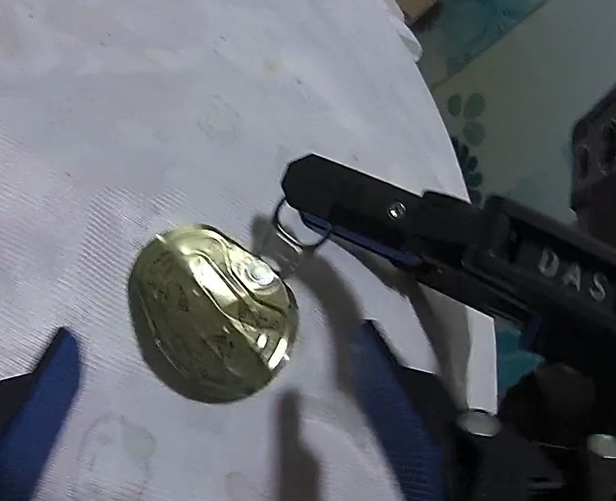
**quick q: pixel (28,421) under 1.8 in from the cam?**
no

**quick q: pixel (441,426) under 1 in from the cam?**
no

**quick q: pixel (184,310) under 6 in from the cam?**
yes

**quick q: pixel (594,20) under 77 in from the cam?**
yes

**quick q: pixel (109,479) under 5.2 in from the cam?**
yes

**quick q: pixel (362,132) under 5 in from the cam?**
no

